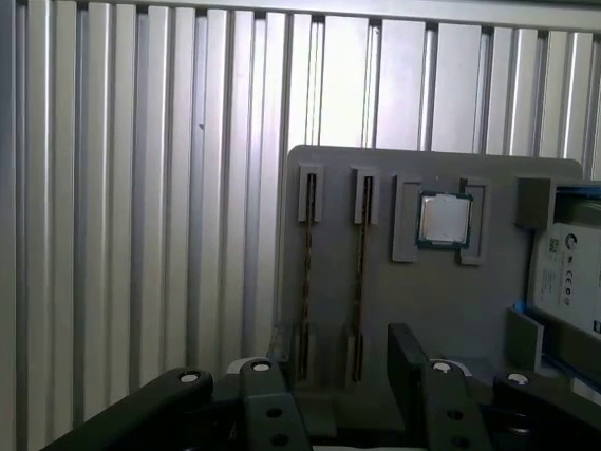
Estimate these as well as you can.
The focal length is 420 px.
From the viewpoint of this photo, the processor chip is 10.8 inches away.
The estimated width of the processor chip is 1.4 inches.
